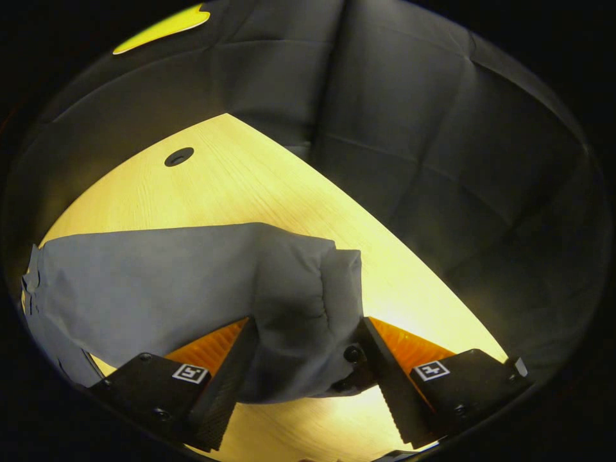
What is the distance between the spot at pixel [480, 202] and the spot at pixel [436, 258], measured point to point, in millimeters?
224 millimeters.

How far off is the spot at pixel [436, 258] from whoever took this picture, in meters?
0.49 meters.

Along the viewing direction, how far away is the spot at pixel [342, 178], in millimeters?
515 millimeters.

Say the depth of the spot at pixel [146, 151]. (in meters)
0.31 meters.

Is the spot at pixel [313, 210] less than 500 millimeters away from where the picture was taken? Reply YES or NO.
YES.

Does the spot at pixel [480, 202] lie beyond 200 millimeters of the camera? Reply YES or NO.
YES.

